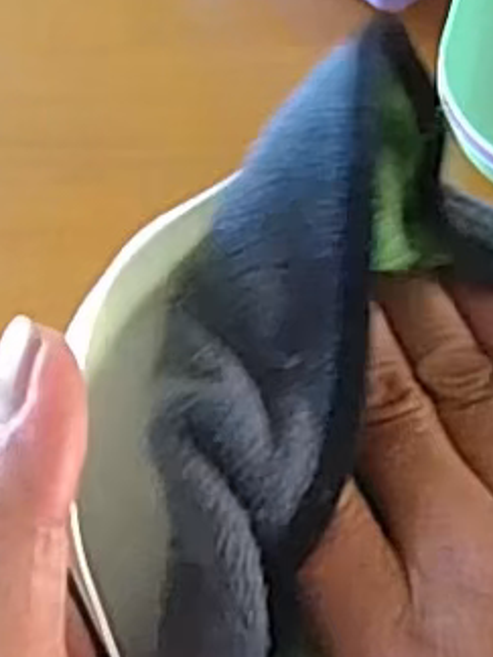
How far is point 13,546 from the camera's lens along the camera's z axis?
0.659 ft

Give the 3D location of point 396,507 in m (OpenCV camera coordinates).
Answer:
(0.032, 0.038, 0.252)

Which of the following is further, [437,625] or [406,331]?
[406,331]

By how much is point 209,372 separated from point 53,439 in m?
0.04

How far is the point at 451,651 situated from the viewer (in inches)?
9.06

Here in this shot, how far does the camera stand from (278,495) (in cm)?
23.6

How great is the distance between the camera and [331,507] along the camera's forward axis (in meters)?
0.24

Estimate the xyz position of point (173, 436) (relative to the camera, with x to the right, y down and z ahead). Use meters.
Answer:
(-0.014, 0.020, 0.231)

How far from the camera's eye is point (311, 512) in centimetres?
24.0

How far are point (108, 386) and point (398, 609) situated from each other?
0.244 ft

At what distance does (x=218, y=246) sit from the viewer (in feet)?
0.80

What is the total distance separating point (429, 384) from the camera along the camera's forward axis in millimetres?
269

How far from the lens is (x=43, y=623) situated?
20.3 cm

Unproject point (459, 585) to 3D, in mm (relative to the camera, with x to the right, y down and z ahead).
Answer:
(43, 50, 237)

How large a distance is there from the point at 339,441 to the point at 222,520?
3.1 cm

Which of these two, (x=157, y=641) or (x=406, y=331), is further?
(x=406, y=331)

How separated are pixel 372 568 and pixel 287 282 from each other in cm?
6.0

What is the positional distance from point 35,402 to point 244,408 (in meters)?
0.04

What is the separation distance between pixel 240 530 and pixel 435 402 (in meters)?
0.06

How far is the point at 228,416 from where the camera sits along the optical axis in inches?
9.13

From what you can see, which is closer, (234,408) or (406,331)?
(234,408)
